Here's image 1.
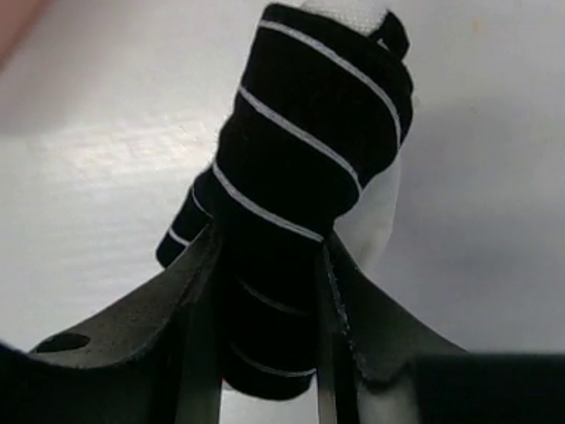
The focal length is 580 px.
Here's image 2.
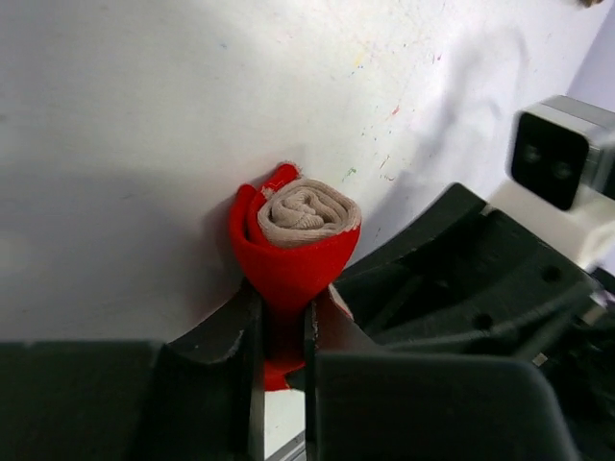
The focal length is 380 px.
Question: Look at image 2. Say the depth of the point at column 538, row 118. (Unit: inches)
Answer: 6.8

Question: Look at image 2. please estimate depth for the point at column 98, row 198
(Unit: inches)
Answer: 3.6

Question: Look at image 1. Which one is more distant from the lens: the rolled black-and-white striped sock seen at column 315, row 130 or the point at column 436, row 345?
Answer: rolled black-and-white striped sock seen at column 315, row 130

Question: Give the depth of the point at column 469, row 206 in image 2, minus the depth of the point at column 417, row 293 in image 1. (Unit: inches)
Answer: -2.5

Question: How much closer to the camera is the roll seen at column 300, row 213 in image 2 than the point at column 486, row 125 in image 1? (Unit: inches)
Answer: 4.9

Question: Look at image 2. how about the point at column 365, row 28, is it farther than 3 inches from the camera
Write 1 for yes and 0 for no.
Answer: 1

